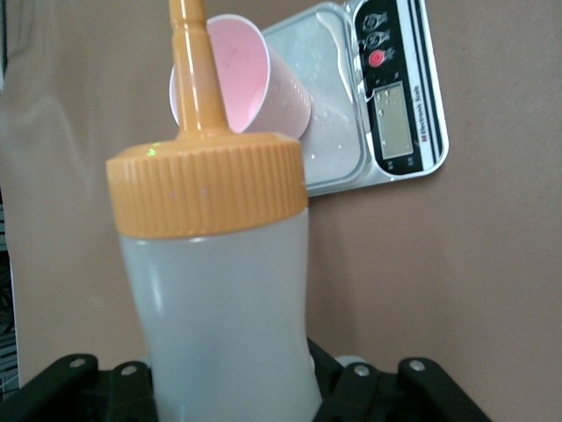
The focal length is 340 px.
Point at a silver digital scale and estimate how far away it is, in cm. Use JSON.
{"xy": [360, 54], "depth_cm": 26.2}
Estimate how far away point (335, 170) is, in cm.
25.7
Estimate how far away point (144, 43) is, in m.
0.407
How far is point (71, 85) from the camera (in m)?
0.476
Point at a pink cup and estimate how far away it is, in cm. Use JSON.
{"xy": [266, 98], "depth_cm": 18.8}
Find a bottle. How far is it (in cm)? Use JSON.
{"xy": [209, 201], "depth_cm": 7.1}
